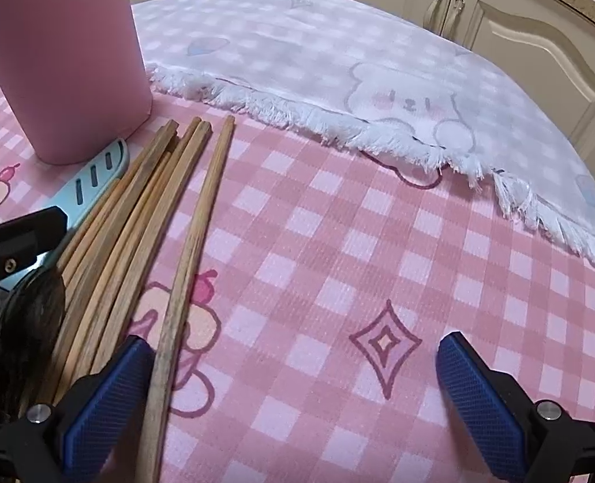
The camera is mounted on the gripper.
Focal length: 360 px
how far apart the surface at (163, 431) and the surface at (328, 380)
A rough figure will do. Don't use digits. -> six centimetres
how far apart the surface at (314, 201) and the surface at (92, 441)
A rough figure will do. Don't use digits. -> twelve centimetres
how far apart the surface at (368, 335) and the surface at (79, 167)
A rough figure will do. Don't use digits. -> sixteen centimetres
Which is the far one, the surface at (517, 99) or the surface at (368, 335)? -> the surface at (517, 99)
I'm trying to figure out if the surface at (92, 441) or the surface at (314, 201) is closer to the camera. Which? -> the surface at (92, 441)
